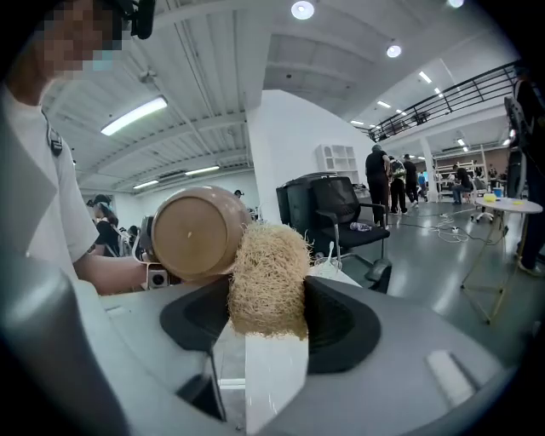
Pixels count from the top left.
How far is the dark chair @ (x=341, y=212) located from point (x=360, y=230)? about 0.31m
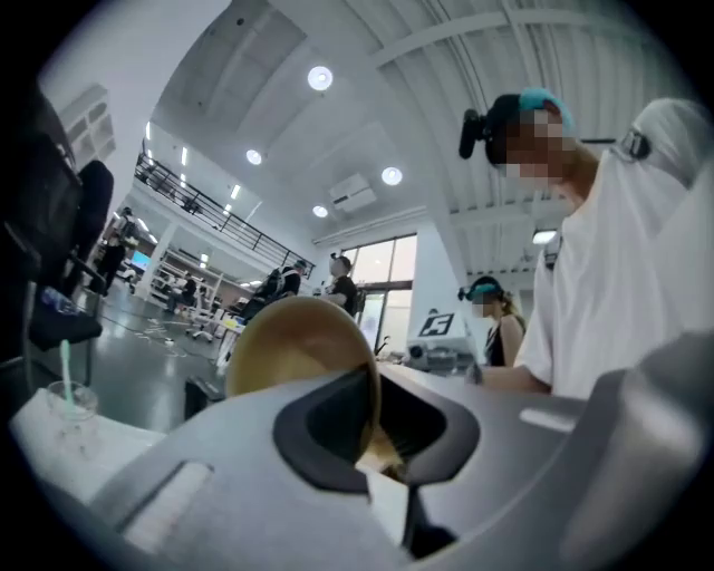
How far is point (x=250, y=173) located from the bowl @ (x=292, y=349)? about 7.16m
